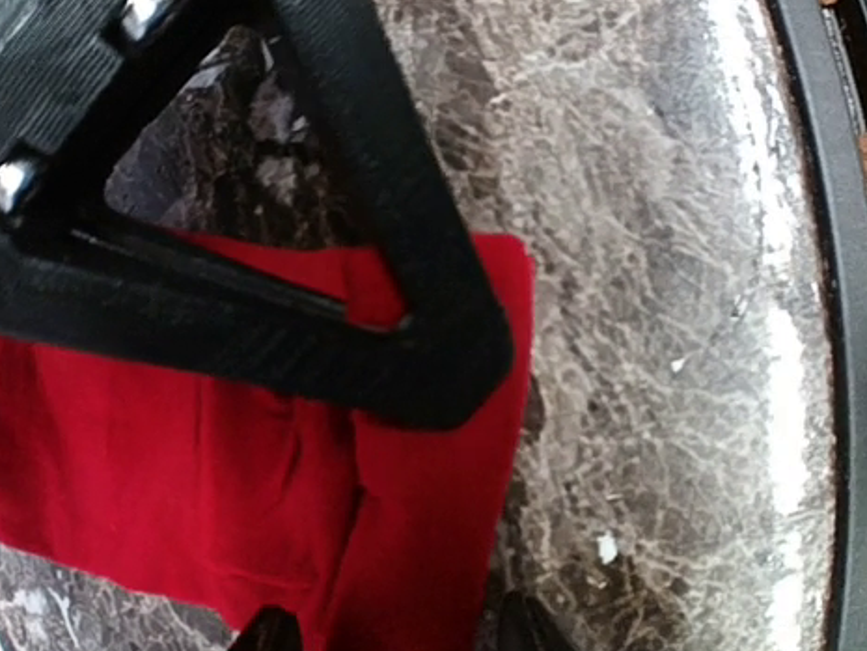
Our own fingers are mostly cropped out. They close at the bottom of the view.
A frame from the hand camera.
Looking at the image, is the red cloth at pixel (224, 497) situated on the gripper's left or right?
The answer is left.
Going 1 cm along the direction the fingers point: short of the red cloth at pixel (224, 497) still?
Yep
